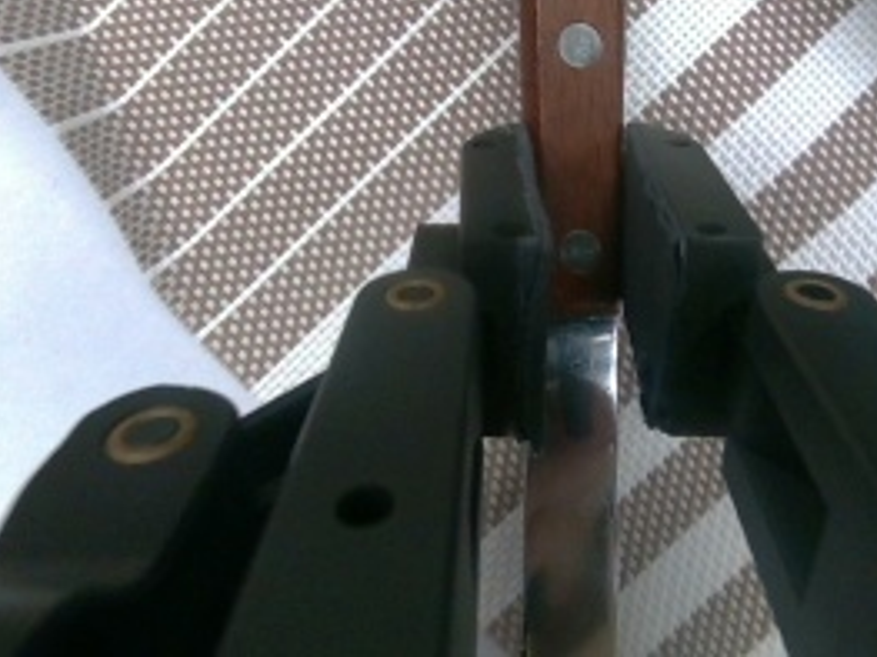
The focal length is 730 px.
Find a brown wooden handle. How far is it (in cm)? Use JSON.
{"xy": [578, 201], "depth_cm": 9.8}
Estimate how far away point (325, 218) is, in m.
0.120
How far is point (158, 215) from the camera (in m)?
0.120
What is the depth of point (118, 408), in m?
0.065
